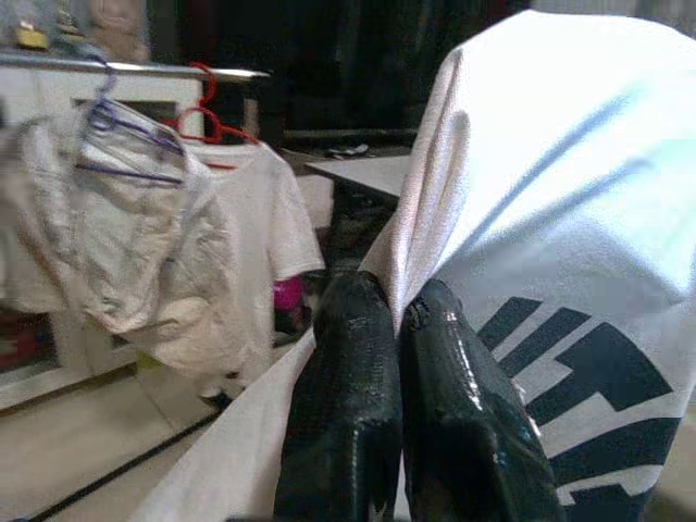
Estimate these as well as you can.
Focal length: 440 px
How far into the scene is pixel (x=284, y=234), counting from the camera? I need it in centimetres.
84.7 cm
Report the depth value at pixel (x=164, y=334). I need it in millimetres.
792 mm
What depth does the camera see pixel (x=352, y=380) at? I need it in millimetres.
60 mm
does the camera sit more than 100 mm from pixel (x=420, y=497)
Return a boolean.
False
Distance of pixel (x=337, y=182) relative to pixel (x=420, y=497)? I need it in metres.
0.900 m
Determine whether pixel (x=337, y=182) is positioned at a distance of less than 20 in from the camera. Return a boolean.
False
